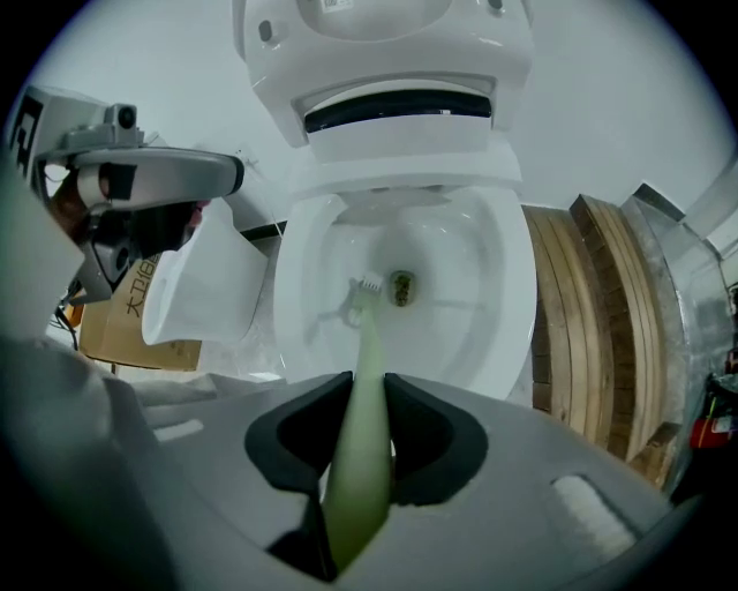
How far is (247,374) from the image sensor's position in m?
0.65

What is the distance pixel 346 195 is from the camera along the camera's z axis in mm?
296

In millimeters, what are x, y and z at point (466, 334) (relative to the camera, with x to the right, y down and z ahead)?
(155, 68, 251)

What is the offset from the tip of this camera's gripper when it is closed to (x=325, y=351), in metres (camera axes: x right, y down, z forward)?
(-0.048, 0.025, 0.111)

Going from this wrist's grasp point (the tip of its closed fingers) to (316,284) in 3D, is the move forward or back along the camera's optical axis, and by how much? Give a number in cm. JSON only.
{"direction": "forward", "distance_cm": 15.8}

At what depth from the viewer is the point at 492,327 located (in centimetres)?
17.2

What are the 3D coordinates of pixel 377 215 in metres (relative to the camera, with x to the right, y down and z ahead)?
(0.021, -0.168, 0.368)

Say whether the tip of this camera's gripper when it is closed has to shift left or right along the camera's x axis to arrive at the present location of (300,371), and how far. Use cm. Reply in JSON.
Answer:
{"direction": "left", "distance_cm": 7.5}

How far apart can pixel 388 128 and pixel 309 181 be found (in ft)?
0.52

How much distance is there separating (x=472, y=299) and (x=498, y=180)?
0.659 feet

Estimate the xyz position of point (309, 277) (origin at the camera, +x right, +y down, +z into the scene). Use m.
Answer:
(-0.088, -0.020, 0.254)

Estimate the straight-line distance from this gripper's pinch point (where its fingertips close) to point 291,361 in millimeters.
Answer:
134

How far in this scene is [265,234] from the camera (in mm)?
869

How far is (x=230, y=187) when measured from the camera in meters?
0.08

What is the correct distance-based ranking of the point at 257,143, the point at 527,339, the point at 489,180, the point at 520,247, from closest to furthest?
the point at 527,339 → the point at 520,247 → the point at 489,180 → the point at 257,143

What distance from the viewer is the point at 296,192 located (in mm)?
286

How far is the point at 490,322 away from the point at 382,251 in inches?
11.39

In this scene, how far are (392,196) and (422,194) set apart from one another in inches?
2.33

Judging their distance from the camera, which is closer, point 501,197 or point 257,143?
point 501,197

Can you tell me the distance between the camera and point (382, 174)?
0.800ft

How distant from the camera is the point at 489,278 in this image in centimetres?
21.9

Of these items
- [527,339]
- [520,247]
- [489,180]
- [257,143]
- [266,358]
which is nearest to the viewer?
[527,339]

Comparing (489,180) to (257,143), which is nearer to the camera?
(489,180)

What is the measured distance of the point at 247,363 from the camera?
2.186 feet

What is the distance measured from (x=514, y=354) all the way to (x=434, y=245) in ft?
0.90

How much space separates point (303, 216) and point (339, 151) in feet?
0.41
